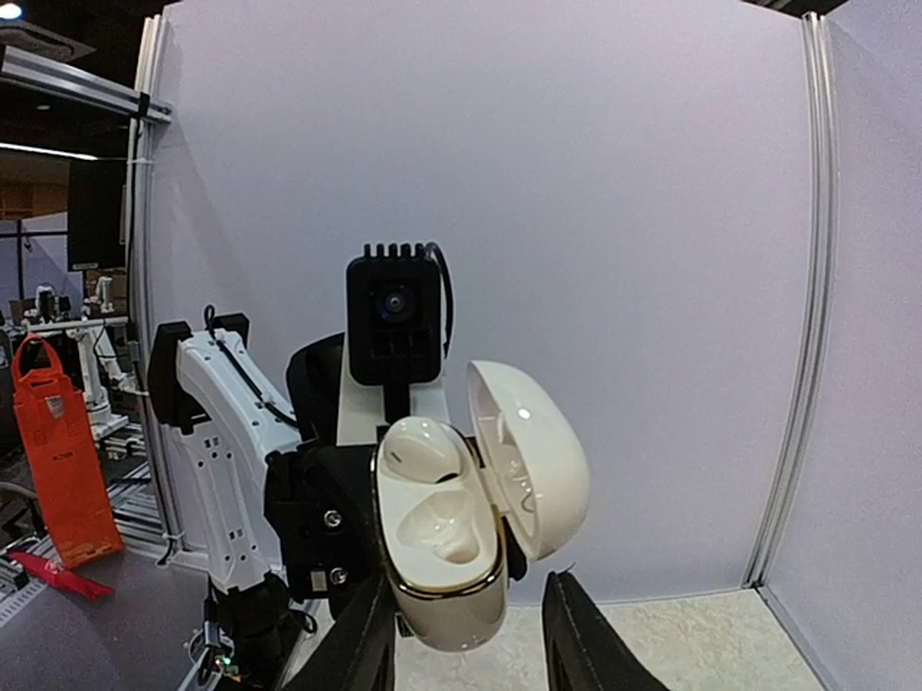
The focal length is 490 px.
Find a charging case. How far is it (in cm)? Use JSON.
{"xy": [523, 474], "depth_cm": 8.4}
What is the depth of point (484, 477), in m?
0.10
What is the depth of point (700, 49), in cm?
55.9
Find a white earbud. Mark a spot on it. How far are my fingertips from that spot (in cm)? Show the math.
Where the fingertips would meet: at (468, 596), depth ≈ 9.3 cm
White earbud: at (421, 449), depth ≈ 10.0 cm
Forward = object depth - fingertip depth = 10.0 - 9.3 = 0.7 cm
Right of the fingertips ≈ -1.0 cm
Down from the fingertips ≈ -3.1 cm
Straight-line distance = √(forward² + right² + down²) = √(0.7² + (-1.0)² + (-3.1)²) = 3.3 cm
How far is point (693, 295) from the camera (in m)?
0.63
